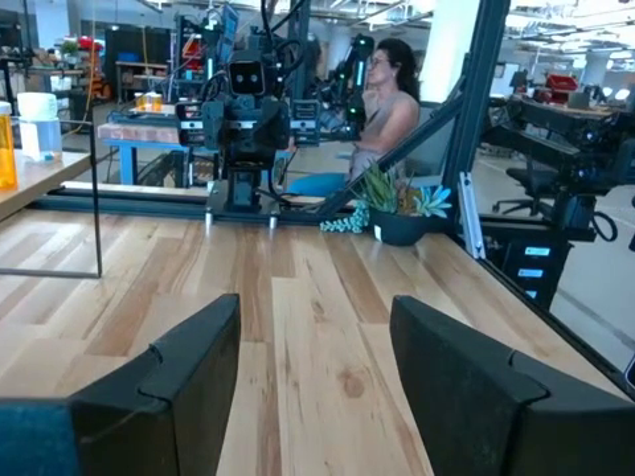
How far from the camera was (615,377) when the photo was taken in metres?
0.427

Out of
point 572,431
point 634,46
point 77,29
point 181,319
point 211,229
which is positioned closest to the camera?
point 572,431

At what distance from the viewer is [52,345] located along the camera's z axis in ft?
1.200

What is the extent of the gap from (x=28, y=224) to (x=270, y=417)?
527 mm

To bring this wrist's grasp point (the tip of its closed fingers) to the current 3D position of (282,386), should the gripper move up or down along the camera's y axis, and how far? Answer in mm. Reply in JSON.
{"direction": "down", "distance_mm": 105}

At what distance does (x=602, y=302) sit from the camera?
2.477 m

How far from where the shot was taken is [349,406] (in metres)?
0.347

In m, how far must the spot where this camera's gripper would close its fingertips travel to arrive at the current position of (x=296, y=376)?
0.283

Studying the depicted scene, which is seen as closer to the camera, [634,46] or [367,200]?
[367,200]

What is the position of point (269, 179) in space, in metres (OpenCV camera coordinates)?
(-0.084, -0.101, 0.734)

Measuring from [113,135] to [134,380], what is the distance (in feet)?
5.944

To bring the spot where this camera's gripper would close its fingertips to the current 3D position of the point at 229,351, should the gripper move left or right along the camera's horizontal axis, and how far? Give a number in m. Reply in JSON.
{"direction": "left", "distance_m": 0.020}

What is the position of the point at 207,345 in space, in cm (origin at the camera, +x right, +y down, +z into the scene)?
(-1.9, 1.9, 7.4)

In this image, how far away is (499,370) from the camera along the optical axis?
0.070 metres

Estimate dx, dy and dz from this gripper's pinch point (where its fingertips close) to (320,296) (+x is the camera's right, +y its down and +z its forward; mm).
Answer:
(1, 51, 406)

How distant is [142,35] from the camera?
3997 millimetres

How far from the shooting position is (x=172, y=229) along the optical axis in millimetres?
664

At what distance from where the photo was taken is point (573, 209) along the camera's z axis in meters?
0.811

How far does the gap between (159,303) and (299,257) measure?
222 millimetres

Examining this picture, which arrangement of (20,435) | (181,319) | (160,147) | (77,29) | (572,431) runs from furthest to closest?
(77,29), (160,147), (181,319), (572,431), (20,435)

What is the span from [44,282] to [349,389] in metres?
0.365

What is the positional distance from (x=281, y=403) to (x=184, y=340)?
288mm

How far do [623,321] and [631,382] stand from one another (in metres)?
2.301

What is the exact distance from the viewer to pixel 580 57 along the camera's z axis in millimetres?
3634

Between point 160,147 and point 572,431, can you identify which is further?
point 160,147

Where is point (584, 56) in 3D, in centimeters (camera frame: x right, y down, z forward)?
(214.9, -147.4, 362.5)

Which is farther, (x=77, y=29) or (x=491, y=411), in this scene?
(x=77, y=29)
